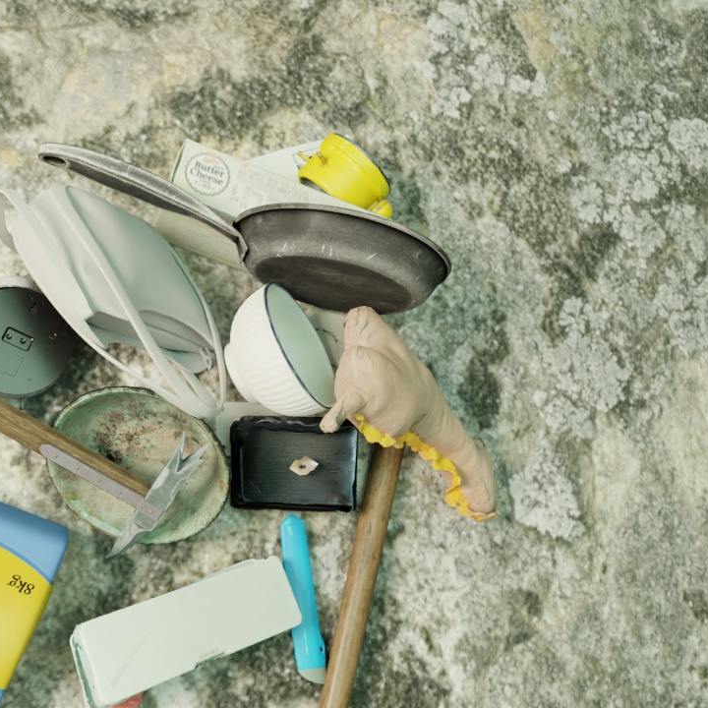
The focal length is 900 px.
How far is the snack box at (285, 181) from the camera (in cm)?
85.1
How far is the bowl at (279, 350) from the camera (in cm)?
76.8
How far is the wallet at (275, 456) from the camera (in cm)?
81.3
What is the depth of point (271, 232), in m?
0.73
